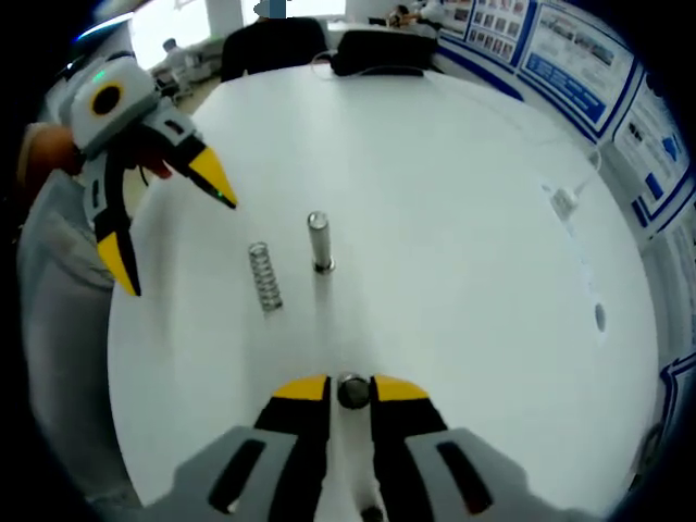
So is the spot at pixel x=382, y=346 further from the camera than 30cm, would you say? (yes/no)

No.

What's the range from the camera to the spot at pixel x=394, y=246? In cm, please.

18.3cm.

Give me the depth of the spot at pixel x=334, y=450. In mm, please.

116mm.

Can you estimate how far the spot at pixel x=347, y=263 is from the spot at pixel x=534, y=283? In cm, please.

18.7cm.

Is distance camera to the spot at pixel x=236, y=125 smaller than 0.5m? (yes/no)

Yes.

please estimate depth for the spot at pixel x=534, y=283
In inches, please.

6.9in.

